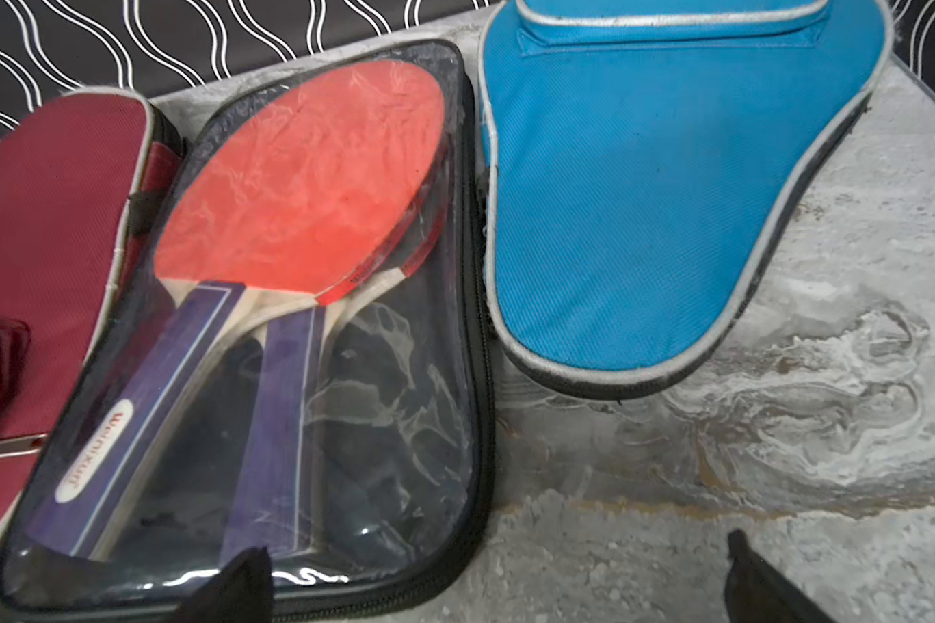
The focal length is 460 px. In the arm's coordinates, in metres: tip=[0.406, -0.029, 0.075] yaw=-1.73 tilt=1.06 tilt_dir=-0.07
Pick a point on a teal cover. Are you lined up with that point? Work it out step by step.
Teal cover: pixel (648, 165)
Where the gripper would land if lowered vertically: (539, 606)
Error right in the picture ≈ 0.050 m
Error up in the picture ≈ 0.141 m
Picture right, in the arm's axes = (cos(yaw), sin(yaw)) = (cos(-1.73), sin(-1.73)) = (-0.159, -0.987)
Picture up, in the arm's axes = (-sin(yaw), cos(yaw)) = (0.987, -0.159)
Move = error right · picture right + error up · picture up = 0.050 · (-0.159, -0.987) + 0.141 · (0.987, -0.159) = (0.131, -0.072) m
New position = tip + move = (0.406, -0.029) + (0.131, -0.072) = (0.537, -0.101) m
Distance to move = √(0.131² + (-0.072)²) = 0.149 m
Lined up (within 0.02 m)? 0.149 ≥ 0.02, so no
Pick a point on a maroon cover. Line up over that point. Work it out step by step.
Maroon cover: pixel (8, 235)
Where the gripper would land if lowered vertically: (539, 606)
Error right in the picture ≈ -0.261 m
Error up in the picture ≈ 0.148 m
Picture right, in the arm's axes = (cos(yaw), sin(yaw)) = (cos(-1.73), sin(-1.73)) = (-0.159, -0.987)
Picture up, in the arm's axes = (-sin(yaw), cos(yaw)) = (0.987, -0.159)
Move = error right · picture right + error up · picture up = -0.261 · (-0.159, -0.987) + 0.148 · (0.987, -0.159) = (0.188, 0.234) m
New position = tip + move = (0.406, -0.029) + (0.188, 0.234) = (0.594, 0.205) m
Distance to move = √(0.188² + 0.234²) = 0.300 m
Lined up before the move (within 0.02 m)? 0.300 ≥ 0.02, so no
